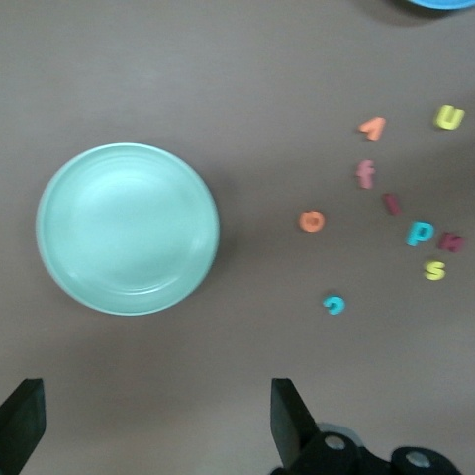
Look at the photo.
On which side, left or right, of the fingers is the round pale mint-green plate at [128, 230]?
Left
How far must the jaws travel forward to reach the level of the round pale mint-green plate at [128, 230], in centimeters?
28.6 centimeters
